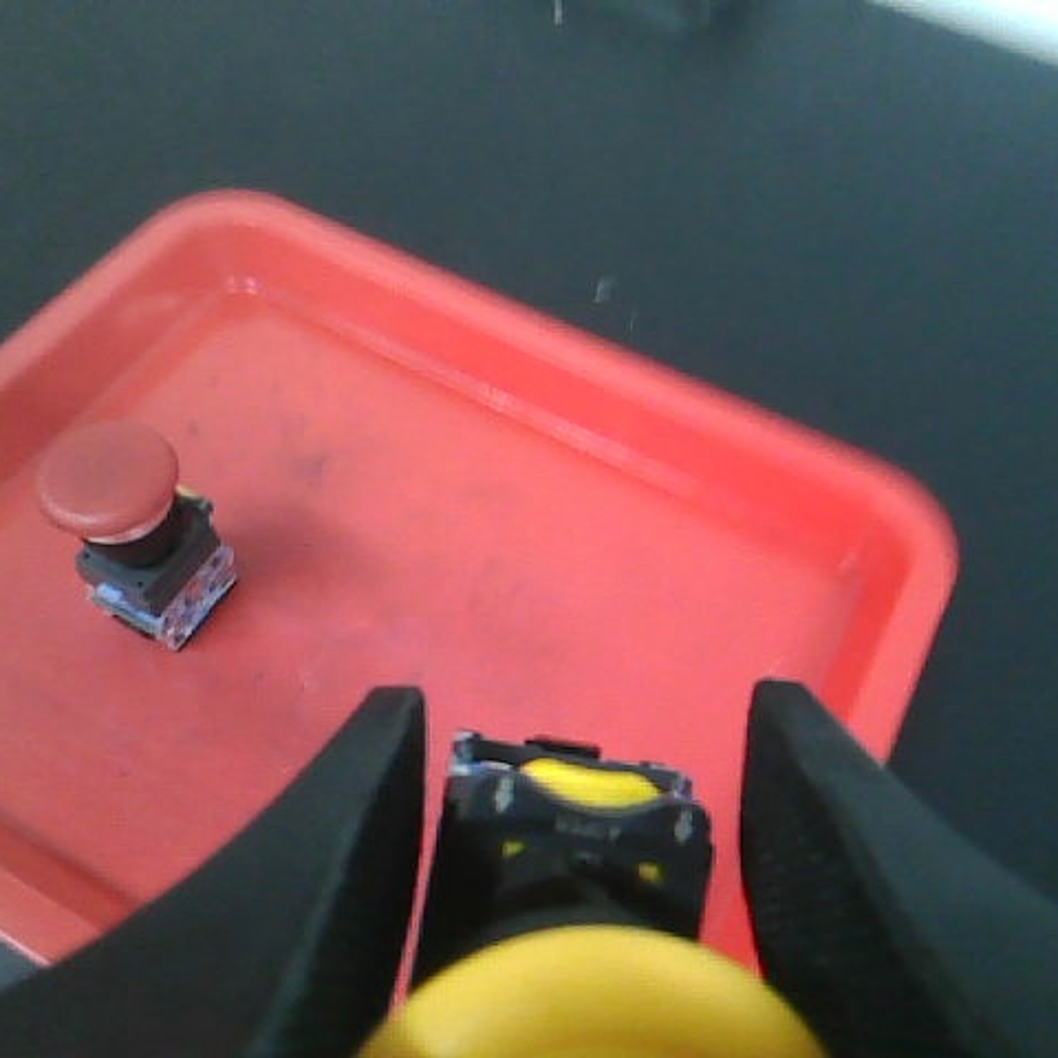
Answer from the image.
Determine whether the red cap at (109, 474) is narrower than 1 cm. nope
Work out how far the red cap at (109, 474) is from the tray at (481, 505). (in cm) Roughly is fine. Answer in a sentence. In the real scene, the red cap at (109, 474) and the tray at (481, 505) are separated by 14 cm, point to point.
